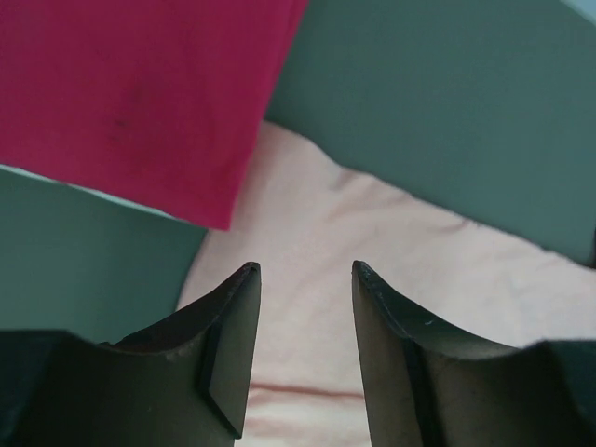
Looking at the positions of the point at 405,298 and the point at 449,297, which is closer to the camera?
the point at 405,298

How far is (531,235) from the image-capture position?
34.6 cm

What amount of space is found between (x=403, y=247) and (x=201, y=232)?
0.164 m

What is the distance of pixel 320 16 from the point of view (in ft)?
0.833

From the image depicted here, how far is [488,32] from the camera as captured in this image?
29.6 centimetres

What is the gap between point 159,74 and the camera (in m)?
0.195

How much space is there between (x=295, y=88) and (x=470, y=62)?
0.153 metres

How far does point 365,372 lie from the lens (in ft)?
0.385

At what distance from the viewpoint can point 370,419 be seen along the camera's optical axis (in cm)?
10.8

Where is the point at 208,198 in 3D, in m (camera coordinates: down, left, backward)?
(-0.015, 0.056, -0.217)

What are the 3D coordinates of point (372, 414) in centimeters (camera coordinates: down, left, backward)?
(5.6, -2.0, -10.6)

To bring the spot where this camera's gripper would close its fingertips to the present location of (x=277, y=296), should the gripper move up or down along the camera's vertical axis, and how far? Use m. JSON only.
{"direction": "down", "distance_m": 0.036}

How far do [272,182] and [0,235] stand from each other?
0.561 feet

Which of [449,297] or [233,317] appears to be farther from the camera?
[449,297]

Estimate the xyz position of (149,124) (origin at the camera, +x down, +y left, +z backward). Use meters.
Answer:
(-0.054, 0.083, -0.197)

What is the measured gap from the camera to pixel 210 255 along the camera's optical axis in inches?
10.14

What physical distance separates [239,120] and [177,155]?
0.134ft

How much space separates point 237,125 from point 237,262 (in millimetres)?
101

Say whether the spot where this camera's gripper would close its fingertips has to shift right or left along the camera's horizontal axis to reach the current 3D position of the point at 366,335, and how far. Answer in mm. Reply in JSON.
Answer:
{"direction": "right", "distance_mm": 19}

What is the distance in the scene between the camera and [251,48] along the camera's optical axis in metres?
0.206

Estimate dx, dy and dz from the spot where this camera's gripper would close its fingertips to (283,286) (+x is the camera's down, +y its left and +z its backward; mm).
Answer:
(28, 16, -128)

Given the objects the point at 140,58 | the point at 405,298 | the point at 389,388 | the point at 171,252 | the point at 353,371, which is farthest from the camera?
the point at 353,371

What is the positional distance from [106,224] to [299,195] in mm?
131

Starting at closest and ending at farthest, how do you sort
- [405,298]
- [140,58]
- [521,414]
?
[521,414] → [405,298] → [140,58]

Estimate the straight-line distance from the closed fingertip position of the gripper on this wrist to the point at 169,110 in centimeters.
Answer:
12.1

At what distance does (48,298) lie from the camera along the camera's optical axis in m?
0.231

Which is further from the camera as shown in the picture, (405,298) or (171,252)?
(171,252)
